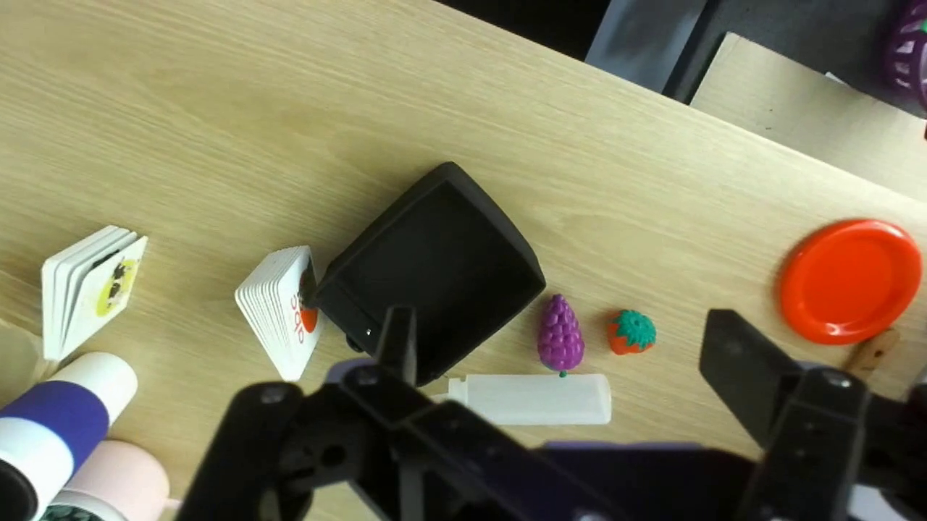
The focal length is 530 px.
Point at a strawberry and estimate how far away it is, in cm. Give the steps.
Location: (632, 331)
Edge pixels: (607, 332), (655, 332)
Size in the image = 655 - 607 = 48 px
Actual size ~ 4.6 cm
Distance from the camera = focal length * actual size / size in the image = 530 * 4.6 / 48 = 50.8 cm
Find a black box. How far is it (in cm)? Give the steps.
Location: (442, 268)
Edge pixels: (375, 220), (484, 342)
Size in the image = sqrt((484 - 375)**2 + (342 - 220)**2) = 164 px
Actual size ~ 14.9 cm
Distance from the camera = focal length * actual size / size in the image = 530 * 14.9 / 164 = 48.2 cm
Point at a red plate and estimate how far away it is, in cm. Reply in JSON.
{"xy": [850, 282], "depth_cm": 53.9}
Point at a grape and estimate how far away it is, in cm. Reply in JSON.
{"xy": [560, 336], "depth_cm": 51.8}
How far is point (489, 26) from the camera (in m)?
0.45
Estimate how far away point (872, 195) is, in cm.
50.8
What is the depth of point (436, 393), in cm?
57.6
